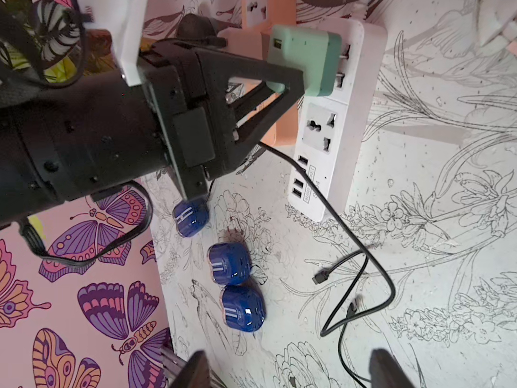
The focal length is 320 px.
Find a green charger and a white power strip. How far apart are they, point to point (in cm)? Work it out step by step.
Green charger: pixel (307, 49), depth ~ 21.6 cm
White power strip: pixel (332, 116), depth ~ 26.2 cm
Offset in the image plane ~ 4.0 cm
Depth offset = 26.2 - 21.6 = 4.6 cm
Total distance = sqrt(offset in the image plane**2 + depth offset**2) = sqrt(4.0**2 + 4.6**2) = 6.1 cm
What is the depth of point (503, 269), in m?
0.214
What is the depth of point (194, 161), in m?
0.163
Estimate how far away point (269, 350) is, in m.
0.439
